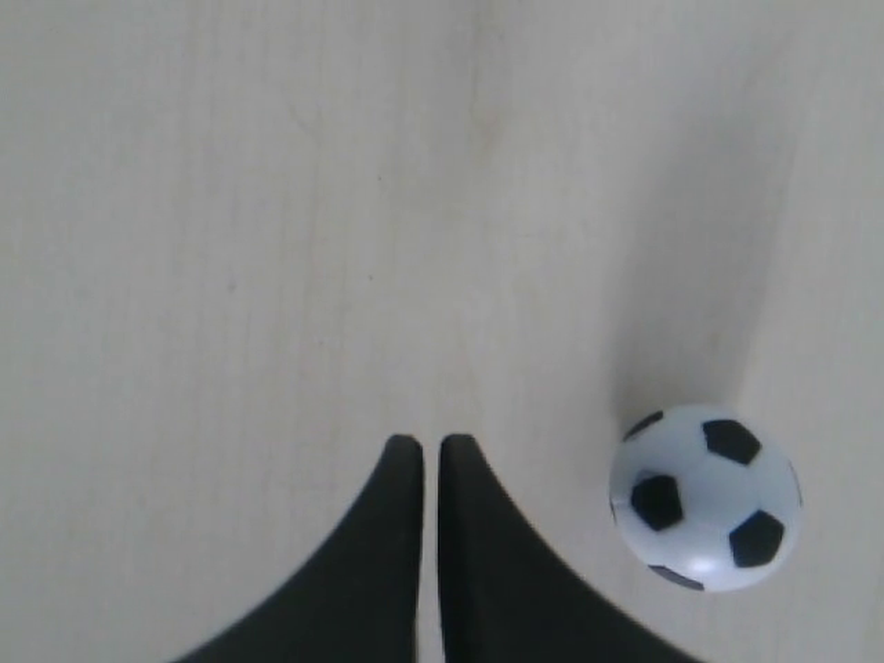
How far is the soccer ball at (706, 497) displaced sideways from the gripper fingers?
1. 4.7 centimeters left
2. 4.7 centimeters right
2.

